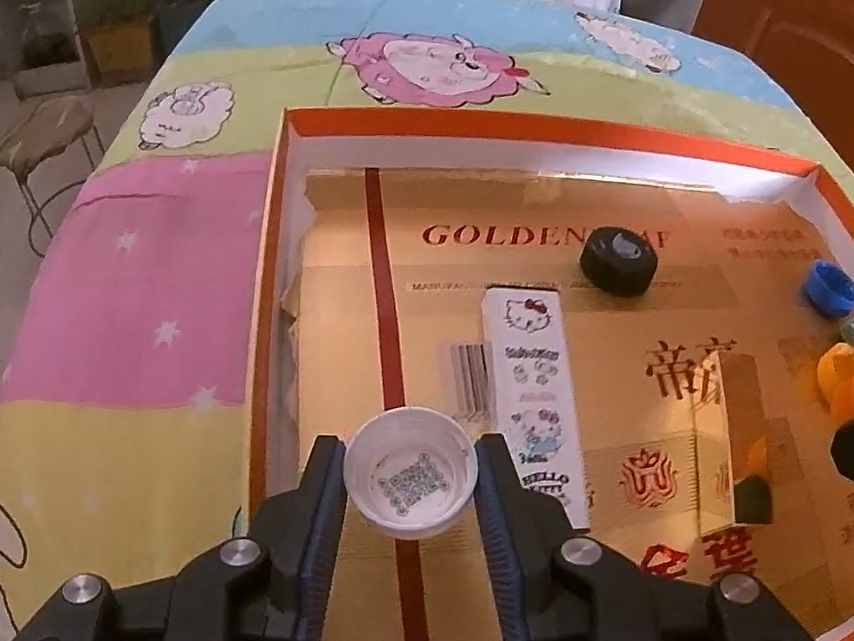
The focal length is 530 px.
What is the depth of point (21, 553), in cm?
11.2
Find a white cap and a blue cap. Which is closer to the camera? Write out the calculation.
White cap: pixel (410, 464), depth ~ 11.8 cm
Blue cap: pixel (829, 288), depth ~ 19.0 cm
Compare the depths: 11.8 < 19.0
Answer: white cap
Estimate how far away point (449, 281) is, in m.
0.187
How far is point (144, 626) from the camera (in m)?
0.063
